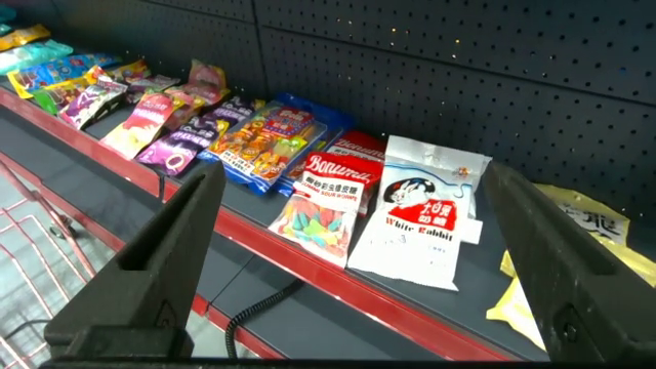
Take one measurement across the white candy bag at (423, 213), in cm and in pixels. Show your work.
Physical span ≈ 12.5 cm
Edge pixels: (377, 201), (469, 225)
Span in the image = √((469 − 377)² + (225 − 201)²) = 95 px
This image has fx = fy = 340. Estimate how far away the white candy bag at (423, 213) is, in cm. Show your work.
Distance = focal length × physical span / span in the image = 340 × 12.5 / 95 = 44.7 cm
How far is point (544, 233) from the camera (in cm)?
9.0
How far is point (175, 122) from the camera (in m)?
0.680
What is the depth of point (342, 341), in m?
0.758
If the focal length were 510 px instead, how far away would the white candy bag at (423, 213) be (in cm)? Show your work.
Distance = focal length × physical span / span in the image = 510 × 12.5 / 95 = 67.1 cm
